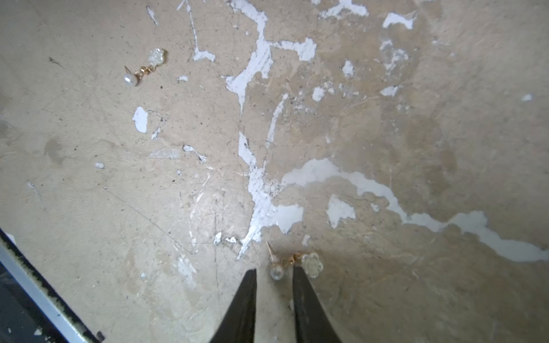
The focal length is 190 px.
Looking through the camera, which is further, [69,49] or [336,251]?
[69,49]

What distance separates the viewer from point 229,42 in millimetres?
126

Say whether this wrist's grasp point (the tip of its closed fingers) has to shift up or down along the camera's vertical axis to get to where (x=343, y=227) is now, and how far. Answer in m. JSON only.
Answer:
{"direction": "up", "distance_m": 0.021}

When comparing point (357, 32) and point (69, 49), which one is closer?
point (357, 32)

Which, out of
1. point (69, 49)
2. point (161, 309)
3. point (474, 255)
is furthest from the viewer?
point (69, 49)

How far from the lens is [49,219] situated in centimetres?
13.9

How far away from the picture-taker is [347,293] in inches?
4.10

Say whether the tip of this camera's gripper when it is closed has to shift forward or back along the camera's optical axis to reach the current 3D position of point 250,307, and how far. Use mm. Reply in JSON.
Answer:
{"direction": "back", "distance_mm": 21}

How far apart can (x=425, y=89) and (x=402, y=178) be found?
0.048 m

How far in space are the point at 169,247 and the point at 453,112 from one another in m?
0.179

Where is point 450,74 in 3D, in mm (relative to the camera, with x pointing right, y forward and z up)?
(96, 104, 49)

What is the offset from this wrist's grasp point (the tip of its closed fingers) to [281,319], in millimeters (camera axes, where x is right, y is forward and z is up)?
(4, 13, -28)

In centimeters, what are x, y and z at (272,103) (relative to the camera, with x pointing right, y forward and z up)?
(-0.1, 11.9, 3.9)

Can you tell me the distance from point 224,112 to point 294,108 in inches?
1.77

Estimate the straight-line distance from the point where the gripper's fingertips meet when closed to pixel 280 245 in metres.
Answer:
0.020

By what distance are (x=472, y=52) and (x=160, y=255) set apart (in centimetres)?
21.1

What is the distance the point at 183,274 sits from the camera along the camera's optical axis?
120 mm

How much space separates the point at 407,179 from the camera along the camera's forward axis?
10.4cm

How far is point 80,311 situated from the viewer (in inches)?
5.07

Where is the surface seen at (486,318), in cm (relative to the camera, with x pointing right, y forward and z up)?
(10.4, 9.4, -6.7)

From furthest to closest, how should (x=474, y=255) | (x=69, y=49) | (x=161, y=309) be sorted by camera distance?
(x=69, y=49) → (x=161, y=309) → (x=474, y=255)

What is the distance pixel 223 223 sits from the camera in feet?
0.387

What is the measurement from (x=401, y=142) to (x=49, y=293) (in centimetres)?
24.6

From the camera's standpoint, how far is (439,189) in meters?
0.101

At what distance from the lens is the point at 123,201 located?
130mm

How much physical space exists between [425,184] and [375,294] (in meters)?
0.061

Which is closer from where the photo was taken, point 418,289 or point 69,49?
point 418,289
